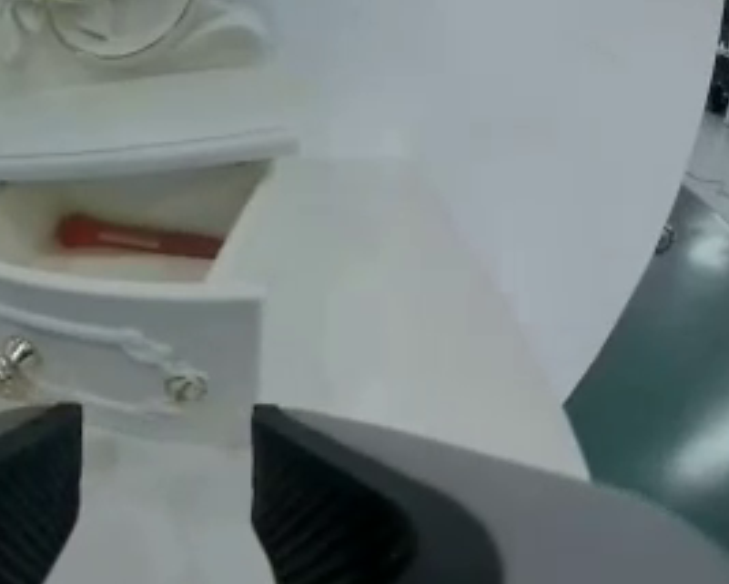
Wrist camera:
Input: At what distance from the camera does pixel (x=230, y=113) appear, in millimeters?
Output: Somewhere near 182 mm.
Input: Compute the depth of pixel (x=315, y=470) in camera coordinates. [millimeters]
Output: Roughly 92 mm from the viewpoint.
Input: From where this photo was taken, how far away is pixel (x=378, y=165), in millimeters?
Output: About 342 mm.
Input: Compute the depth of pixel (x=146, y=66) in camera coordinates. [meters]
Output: Looks like 0.222 m.
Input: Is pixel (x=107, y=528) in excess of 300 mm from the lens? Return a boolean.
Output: False
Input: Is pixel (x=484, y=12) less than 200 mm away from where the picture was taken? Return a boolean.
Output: False
